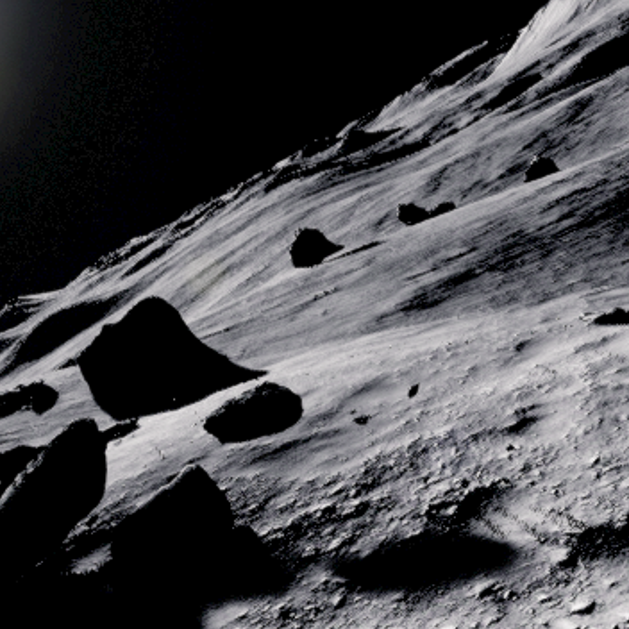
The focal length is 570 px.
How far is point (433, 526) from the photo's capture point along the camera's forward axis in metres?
3.92

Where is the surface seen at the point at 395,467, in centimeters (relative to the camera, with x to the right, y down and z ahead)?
(75, 142, 520)

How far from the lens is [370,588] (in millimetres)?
3429

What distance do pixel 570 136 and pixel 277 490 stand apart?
6788 centimetres

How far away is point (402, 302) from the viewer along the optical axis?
15.3 meters

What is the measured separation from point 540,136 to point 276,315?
203 ft

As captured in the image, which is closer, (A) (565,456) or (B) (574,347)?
(A) (565,456)

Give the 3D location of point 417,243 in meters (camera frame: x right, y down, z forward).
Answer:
(4.04, -2.69, 22.64)

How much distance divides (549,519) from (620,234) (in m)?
12.9

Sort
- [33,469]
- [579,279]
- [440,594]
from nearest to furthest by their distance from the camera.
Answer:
[440,594]
[33,469]
[579,279]

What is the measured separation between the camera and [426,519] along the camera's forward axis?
4056 millimetres

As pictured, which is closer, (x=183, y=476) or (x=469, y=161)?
(x=183, y=476)

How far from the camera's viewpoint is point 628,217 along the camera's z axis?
15.8m

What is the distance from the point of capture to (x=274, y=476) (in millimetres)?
6083

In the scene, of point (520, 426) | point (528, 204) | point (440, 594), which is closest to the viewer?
point (440, 594)

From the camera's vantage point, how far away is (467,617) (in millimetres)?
2891

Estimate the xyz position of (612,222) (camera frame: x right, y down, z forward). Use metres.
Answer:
(8.12, -2.45, 15.83)

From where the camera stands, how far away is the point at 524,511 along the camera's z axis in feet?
12.2

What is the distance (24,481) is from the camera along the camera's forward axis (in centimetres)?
595

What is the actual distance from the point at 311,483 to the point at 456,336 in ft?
16.1

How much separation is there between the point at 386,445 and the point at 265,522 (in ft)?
5.11

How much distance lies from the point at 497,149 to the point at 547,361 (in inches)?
2979

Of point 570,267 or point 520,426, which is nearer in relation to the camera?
point 520,426
